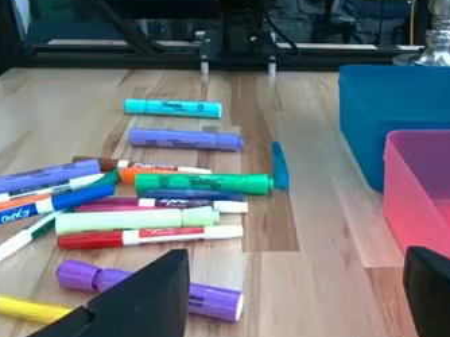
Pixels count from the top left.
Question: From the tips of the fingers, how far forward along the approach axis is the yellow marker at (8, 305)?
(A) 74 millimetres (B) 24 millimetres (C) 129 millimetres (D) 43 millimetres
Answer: C

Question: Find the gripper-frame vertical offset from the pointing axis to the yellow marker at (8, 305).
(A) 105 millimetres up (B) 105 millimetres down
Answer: B

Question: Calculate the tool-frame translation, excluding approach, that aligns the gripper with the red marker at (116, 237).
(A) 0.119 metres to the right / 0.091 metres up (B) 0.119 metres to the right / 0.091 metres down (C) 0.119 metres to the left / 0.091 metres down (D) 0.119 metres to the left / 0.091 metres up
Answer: C

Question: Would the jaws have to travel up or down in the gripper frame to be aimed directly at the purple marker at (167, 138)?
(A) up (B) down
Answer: B

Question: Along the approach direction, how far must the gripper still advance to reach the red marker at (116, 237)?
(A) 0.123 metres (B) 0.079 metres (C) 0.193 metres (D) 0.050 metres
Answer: C

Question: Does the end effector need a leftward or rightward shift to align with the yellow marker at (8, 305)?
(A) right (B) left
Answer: B

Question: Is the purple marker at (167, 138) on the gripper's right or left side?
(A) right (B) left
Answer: B

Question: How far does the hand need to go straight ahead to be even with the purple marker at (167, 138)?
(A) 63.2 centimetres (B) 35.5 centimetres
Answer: B

